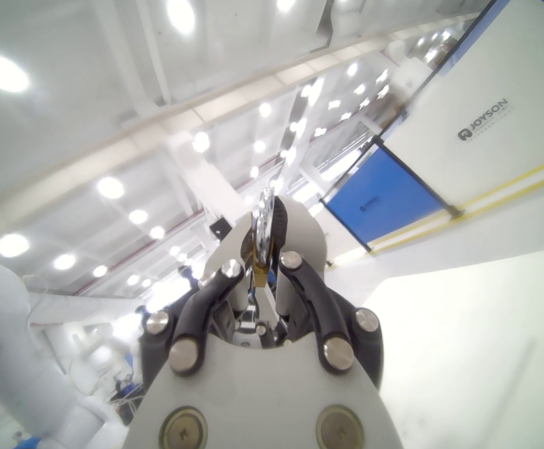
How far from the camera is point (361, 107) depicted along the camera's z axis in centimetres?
621.7

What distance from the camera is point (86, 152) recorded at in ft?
9.205

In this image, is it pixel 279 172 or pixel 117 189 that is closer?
pixel 117 189

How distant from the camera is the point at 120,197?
12.409ft

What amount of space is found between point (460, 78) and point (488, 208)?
102.4 cm

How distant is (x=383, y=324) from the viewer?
480 millimetres

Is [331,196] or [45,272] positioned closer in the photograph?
[331,196]

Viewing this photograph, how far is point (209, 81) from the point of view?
11.331 ft

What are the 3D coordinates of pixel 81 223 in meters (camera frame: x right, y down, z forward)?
(-3.487, 0.106, 3.652)

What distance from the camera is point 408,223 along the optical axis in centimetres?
237.6

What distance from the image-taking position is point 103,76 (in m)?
2.531

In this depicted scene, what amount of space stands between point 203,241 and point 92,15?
5.032 metres

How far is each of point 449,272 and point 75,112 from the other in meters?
4.068

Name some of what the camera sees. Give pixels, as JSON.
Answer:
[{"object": "brass padlock", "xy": [259, 265]}]

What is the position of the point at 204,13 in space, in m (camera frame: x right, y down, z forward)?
(-0.896, -2.850, 2.664)

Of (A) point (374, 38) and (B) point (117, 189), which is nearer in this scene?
(B) point (117, 189)

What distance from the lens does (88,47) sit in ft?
7.214

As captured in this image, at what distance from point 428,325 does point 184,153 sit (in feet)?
11.816
